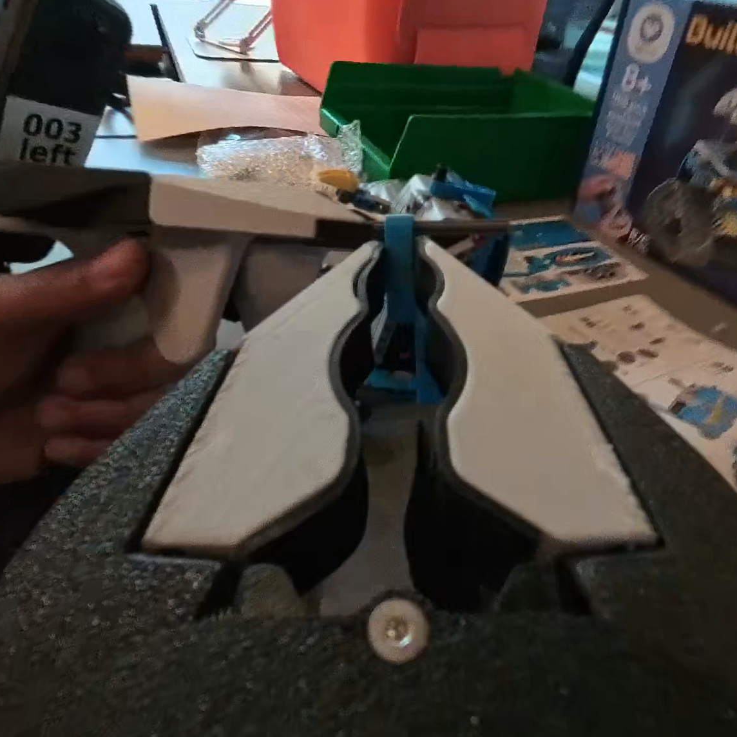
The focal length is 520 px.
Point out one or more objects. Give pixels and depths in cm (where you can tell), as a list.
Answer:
- clear plastic bag (268, 156)
- green bin (456, 115)
- dark axle (456, 226): 24.5 cm

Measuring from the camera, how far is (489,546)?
7.3 cm

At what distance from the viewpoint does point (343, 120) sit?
0.58 m

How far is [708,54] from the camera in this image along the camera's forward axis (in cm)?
36.5

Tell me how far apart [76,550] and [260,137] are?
608 millimetres

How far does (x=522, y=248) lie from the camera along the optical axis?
0.48 meters

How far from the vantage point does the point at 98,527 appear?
71 mm

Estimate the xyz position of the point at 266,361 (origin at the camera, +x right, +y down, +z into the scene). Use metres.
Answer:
(-0.017, -0.003, 0.093)

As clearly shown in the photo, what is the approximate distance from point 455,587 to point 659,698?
19.4 cm

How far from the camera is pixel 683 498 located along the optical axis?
0.07 meters

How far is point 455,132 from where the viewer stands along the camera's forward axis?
18.22 inches

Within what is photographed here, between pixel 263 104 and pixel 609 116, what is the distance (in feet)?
1.46

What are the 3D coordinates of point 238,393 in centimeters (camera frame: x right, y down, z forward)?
(-2.1, 0.3, 8.8)

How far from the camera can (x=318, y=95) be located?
0.82 metres
